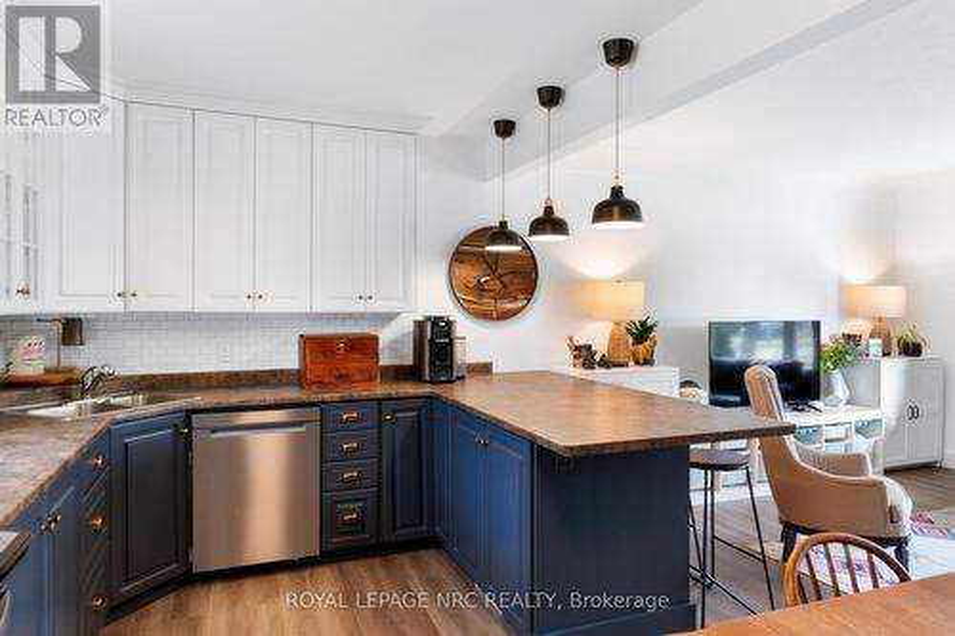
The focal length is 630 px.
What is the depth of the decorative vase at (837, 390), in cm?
551.0
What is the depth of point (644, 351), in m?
4.760
